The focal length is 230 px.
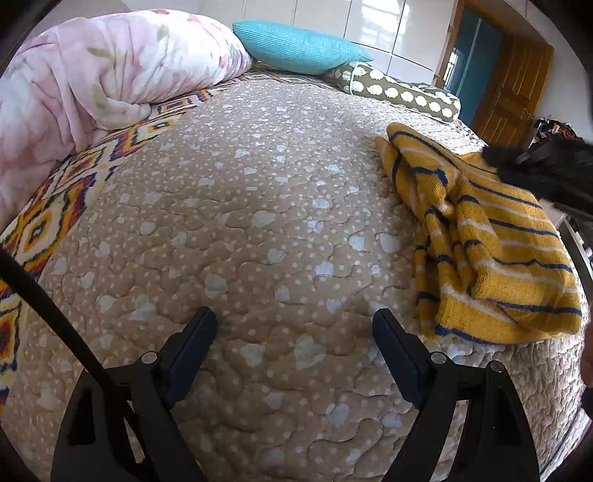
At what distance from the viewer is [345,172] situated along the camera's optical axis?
8.46 inches

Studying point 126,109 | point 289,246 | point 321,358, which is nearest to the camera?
point 321,358

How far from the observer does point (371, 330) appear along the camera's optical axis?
117 millimetres

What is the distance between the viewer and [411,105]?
52.3 cm

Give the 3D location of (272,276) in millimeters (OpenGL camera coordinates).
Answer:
(-13, -17, -132)

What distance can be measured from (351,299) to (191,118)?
33.2 centimetres

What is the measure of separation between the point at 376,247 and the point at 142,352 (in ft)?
0.535

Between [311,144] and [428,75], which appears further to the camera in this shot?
[428,75]

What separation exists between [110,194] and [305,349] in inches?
8.15

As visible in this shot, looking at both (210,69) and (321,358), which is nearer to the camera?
(321,358)

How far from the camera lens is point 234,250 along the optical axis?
0.139 meters

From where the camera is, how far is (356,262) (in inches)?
5.76

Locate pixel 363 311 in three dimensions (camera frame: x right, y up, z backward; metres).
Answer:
(0.040, -0.037, -0.124)

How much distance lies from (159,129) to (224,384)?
34.1 centimetres

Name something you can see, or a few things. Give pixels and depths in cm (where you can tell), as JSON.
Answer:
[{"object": "tan quilted bedspread", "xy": [259, 223], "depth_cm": 15.7}, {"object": "teal cushion", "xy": [300, 46]}, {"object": "pink floral duvet", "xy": [92, 74]}, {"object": "spotted olive bolster", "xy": [407, 95], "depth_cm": 50.0}]

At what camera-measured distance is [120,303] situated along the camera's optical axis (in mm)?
102

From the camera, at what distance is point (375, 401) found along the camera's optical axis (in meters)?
0.090

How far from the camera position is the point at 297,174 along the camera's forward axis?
0.202 m
